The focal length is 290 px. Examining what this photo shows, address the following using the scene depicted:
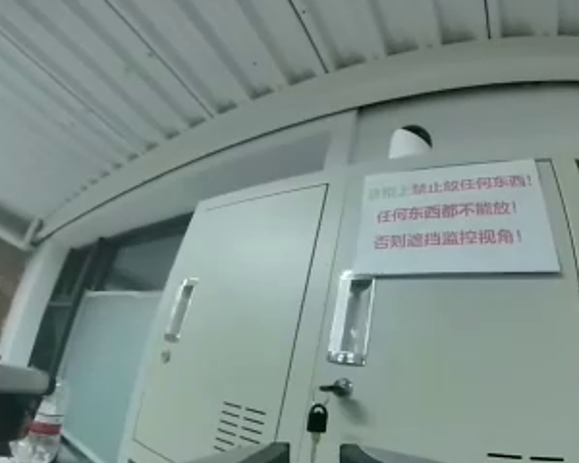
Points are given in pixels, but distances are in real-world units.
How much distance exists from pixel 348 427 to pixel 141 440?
33.1cm

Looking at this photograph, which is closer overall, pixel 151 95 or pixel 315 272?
pixel 315 272

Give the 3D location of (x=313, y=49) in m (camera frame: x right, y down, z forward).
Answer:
(0.094, -0.843, 1.293)

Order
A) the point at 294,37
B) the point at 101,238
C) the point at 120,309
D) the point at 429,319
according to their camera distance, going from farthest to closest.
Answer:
the point at 101,238, the point at 120,309, the point at 294,37, the point at 429,319

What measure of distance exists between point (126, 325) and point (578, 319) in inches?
91.84

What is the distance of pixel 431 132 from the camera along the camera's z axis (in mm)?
1044

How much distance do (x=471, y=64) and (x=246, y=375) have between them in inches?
50.99

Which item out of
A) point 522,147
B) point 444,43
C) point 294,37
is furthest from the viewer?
point 294,37

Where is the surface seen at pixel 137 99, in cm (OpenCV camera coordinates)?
(-92.5, -83.8, 171.9)

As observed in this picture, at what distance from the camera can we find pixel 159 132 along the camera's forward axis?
193.2cm

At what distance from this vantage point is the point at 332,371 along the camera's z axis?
271 mm

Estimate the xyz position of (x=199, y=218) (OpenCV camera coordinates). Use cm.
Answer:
(-17.2, -2.7, 56.6)

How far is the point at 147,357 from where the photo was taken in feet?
1.426

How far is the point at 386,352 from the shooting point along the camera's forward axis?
255mm

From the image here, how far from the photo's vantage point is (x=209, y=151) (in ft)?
5.547

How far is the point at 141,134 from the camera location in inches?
77.48

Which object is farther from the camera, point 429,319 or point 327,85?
point 327,85

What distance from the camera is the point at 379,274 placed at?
30.6 cm

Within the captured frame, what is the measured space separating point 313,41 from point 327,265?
1.287 m

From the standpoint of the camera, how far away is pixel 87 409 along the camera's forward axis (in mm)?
1688

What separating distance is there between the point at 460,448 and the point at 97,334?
8.688 ft

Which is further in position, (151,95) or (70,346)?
(70,346)

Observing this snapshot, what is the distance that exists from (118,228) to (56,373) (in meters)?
1.481
